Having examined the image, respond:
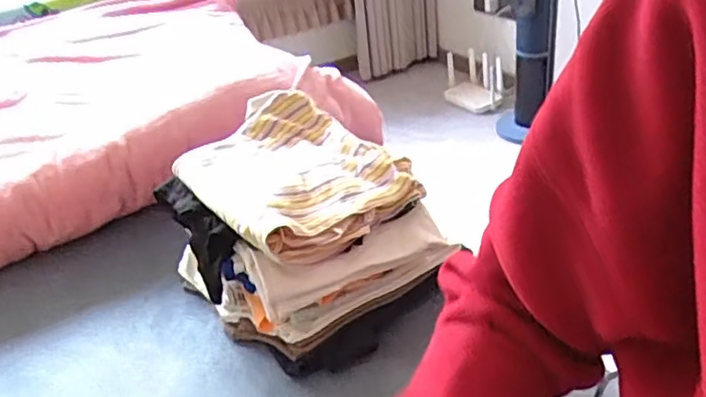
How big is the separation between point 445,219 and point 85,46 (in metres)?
1.36

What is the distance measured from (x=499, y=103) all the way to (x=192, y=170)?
1.76 metres

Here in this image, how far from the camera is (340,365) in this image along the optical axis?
0.59 metres

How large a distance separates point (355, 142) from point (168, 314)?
29.2 cm

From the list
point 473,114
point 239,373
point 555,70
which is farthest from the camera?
point 473,114

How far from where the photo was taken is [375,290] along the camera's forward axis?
62.9 centimetres

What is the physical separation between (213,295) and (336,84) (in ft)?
1.74

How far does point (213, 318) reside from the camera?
66.4 centimetres

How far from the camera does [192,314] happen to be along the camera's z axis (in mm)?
683

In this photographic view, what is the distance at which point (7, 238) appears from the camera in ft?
2.53

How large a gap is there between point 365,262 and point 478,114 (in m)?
1.72

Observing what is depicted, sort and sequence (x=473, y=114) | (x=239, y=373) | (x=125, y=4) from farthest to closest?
(x=473, y=114) > (x=125, y=4) > (x=239, y=373)

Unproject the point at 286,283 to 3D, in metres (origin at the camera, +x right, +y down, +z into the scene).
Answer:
(-0.060, 0.078, 0.547)

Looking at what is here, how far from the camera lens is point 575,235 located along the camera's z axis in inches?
11.27

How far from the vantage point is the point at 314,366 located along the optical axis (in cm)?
58.6

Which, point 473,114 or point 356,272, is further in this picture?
point 473,114

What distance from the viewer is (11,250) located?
775 mm

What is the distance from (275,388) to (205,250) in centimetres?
15.0

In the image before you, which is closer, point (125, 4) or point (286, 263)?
point (286, 263)

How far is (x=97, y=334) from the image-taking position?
67.5cm

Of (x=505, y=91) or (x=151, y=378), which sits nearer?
(x=151, y=378)

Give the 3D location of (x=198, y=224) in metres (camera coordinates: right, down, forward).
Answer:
(-0.159, 0.027, 0.616)

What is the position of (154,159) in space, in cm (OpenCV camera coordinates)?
(-27.8, -5.4, 84.1)
